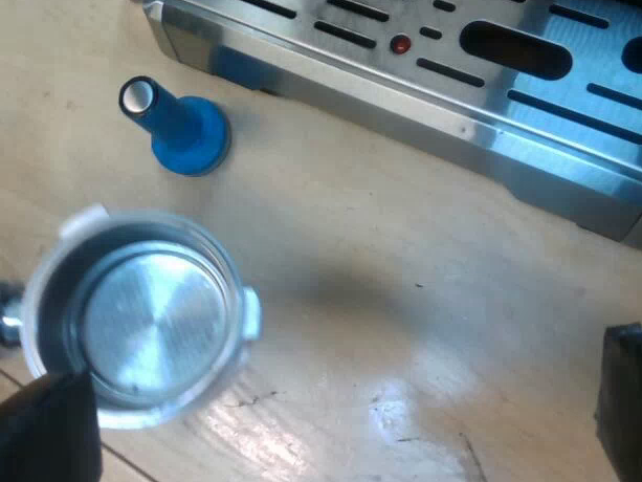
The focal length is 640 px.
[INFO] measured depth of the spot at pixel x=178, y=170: 16 inches
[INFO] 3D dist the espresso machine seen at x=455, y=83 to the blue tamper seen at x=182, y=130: 6 inches
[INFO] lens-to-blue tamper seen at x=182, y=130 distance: 15 inches
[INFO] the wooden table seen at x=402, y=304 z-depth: 14 inches
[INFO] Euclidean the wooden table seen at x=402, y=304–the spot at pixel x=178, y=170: 6 inches
